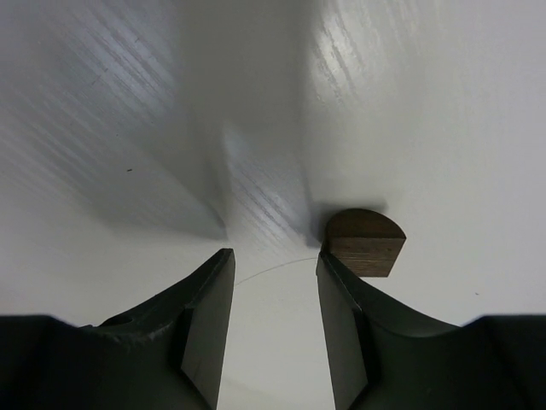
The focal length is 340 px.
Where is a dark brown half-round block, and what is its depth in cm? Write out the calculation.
Position in the image: (364, 242)
Edge pixels: (326, 223), (396, 258)
Apparent size = √((396 - 326)² + (258 - 223)²) = 78 px
Actual size ≈ 3.5 cm
Depth = focal length × actual size / apparent size = 340 × 3.5 / 78 = 15.3 cm
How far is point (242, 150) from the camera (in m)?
0.122
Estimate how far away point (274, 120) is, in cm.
11.4
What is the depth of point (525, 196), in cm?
15.8
